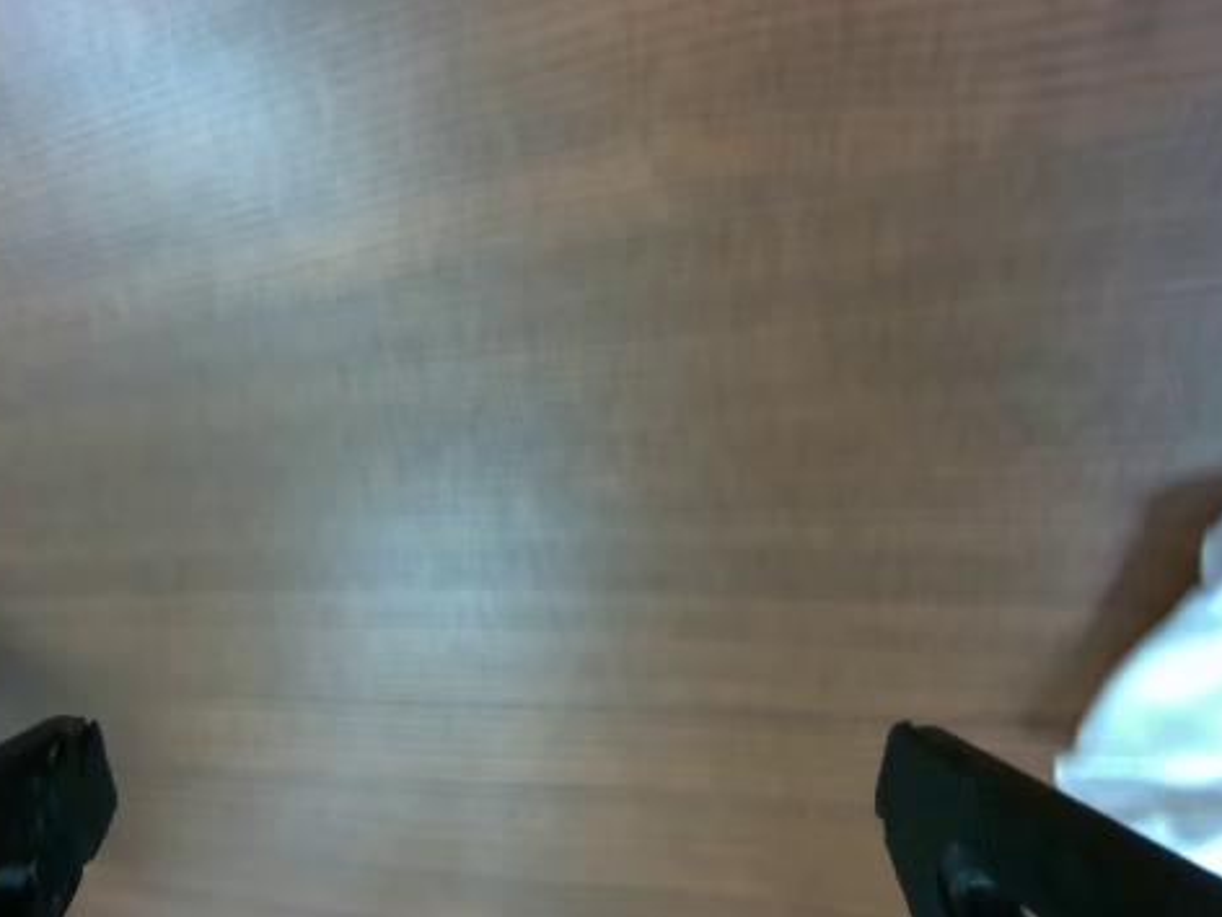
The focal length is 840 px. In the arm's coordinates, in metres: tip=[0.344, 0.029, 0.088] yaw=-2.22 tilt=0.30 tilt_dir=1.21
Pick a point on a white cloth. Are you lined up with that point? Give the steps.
White cloth: pixel (1194, 757)
Spot straight below the gripper: (630, 396)
Error right in the image ≈ 0.127 m
Error up in the image ≈ -0.067 m
Image right, in the arm's axes = (cos(yaw), sin(yaw)) = (cos(-2.22), sin(-2.22)) = (-0.605, -0.797)
Image up, in the arm's axes = (-sin(yaw), cos(yaw)) = (0.797, -0.605)
Move = error right × image right + error up × image up = 0.127 × (-0.605, -0.797) + (-0.067) × (0.797, -0.605) = (-0.130, -0.061) m
New position = tip + move = (0.344, 0.029) + (-0.130, -0.061) = (0.214, -0.032) m
Distance to move = √((-0.130)² + (-0.061)²) = 0.144 m
Lined up (within 0.02 m)? 0.144 ≥ 0.02, so no
